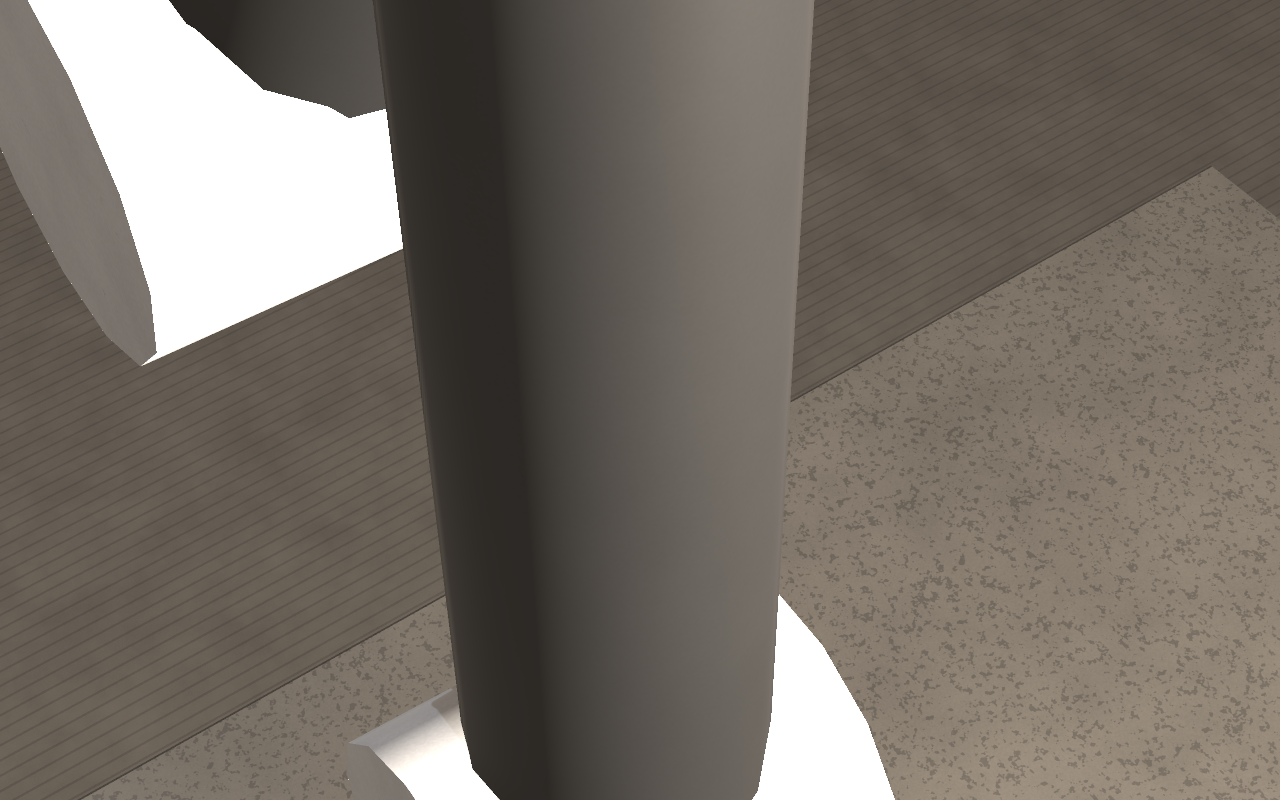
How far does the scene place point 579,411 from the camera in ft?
1.171

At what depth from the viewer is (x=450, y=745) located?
1.548ft

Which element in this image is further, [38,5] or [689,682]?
[689,682]

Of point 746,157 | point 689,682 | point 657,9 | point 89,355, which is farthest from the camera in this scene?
point 89,355

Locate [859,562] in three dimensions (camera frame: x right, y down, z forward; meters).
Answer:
(0.075, 0.056, 0.779)

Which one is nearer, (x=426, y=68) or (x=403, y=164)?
(x=426, y=68)

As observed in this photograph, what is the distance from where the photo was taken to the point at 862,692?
0.745 meters

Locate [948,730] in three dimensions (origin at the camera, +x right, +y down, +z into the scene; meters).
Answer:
(0.100, 0.107, 0.736)

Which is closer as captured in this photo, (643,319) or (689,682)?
(643,319)

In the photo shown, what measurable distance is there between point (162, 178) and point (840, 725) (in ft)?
0.664

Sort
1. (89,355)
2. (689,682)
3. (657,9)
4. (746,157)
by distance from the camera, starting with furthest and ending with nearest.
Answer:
(89,355) > (689,682) > (746,157) > (657,9)

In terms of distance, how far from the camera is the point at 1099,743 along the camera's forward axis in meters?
0.732

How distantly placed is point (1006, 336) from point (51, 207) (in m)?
0.506

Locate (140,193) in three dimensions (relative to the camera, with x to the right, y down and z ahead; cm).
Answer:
(-7.7, -3.2, 35.1)

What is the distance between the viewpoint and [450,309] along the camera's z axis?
1.161ft

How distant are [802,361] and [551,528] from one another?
1.601 meters

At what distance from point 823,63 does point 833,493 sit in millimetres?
1476

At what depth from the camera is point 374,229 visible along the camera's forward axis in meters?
0.384

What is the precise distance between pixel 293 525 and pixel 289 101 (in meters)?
1.521

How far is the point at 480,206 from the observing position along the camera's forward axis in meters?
0.330

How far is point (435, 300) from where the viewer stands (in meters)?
0.357

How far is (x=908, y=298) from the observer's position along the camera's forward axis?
2021mm

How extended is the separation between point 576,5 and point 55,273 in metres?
1.818
